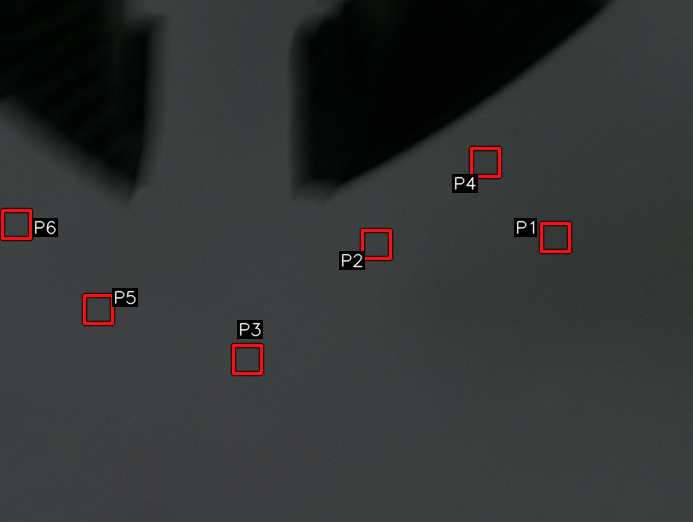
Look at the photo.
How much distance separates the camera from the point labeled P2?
0.180 metres or so.
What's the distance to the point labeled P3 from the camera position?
0.169 metres, roughly.
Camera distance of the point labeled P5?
Somewhere near 0.170 metres.
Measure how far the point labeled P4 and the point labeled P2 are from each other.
The distance is about 0.024 metres.
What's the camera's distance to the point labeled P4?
I'd say 0.189 metres.
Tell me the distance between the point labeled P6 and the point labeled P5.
0.020 metres or so.
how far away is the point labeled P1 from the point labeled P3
Around 0.054 metres.
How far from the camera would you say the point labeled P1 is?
Looks like 0.183 metres.
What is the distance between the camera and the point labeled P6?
The camera is 0.175 metres from the point labeled P6.
